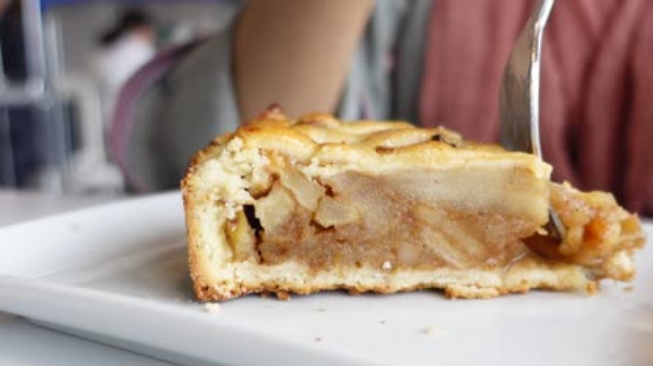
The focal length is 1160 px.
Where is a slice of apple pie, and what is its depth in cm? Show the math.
Location: (389, 213)
Endpoints: (185, 200), (642, 235)
Size in pixels = √((642 - 185)² + (235 - 200)²) = 458 px
True size ≈ 12.0 cm
Depth = focal length · true size / size in pixels = 1160 · 12.0 / 458 = 30.4 cm
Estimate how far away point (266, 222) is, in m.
0.301
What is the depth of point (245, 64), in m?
0.424
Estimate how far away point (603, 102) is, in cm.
40.6
